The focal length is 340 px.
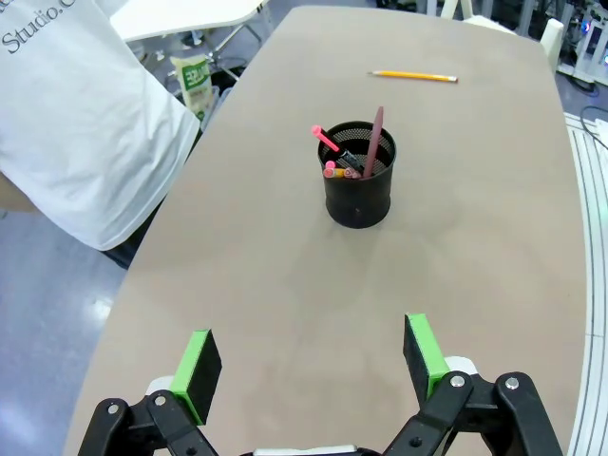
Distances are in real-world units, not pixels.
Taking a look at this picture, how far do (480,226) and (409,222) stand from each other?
9.2cm

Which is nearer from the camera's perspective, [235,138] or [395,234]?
[395,234]

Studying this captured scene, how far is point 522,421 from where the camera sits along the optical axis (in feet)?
0.24

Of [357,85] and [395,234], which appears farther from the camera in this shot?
[357,85]

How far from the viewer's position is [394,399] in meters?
0.32

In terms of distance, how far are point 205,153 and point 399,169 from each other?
29.5 centimetres

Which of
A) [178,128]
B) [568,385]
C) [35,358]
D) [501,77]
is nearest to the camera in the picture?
[568,385]

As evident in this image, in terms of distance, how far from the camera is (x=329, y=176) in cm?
33.9

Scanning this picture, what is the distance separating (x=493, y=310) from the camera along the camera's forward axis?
347mm

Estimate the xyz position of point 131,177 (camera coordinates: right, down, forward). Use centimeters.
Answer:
(-31.3, -10.8, 55.8)

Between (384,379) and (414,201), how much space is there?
0.22m

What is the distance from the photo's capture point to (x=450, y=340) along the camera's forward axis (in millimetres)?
341

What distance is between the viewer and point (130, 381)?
36.7 cm

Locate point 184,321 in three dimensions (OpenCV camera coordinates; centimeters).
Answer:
(-14.8, 10.3, 39.5)

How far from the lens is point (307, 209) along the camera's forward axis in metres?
0.44

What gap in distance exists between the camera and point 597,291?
17.55 inches

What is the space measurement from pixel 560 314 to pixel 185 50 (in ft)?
9.80

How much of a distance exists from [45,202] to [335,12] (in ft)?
2.38

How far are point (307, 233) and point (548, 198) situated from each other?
34.3cm

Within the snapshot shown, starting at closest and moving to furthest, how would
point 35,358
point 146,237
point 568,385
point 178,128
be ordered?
point 568,385, point 146,237, point 178,128, point 35,358

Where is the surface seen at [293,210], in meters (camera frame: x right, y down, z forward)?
(-0.017, -0.035, 0.445)

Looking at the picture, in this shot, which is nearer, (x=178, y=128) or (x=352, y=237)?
(x=352, y=237)

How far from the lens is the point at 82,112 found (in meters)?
0.43
